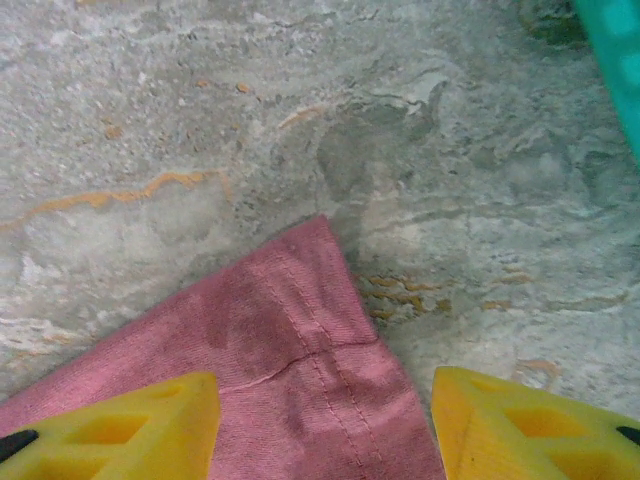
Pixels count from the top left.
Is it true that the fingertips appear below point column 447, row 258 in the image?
Yes.
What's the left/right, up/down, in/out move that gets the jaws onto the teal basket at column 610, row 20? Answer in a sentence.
Getting the fingertips onto the teal basket requires moving 6.1 cm right, 7.9 cm up and 2.6 cm forward.
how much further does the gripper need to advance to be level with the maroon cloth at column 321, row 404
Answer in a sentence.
In the pointing direction, the distance still to close between the jaws and the maroon cloth is 0.7 cm.
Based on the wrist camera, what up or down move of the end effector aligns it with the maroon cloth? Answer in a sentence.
In the wrist camera image, the vertical offset of the maroon cloth from the gripper's pointing line is 1.3 cm down.
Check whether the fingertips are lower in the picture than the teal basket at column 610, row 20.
Yes.
